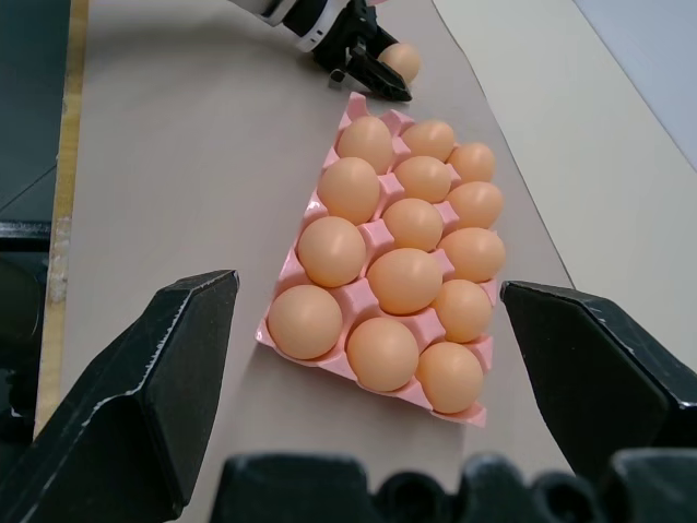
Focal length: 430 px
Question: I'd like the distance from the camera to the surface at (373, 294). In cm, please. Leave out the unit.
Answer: 24.9

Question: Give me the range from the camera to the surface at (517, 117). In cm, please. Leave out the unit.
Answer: 48.6

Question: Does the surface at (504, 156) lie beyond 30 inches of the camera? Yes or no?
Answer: no

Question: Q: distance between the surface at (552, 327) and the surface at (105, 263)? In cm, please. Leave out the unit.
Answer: 22.6

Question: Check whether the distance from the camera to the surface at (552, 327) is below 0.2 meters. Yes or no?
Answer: yes

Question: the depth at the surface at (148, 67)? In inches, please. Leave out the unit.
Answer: 12.5

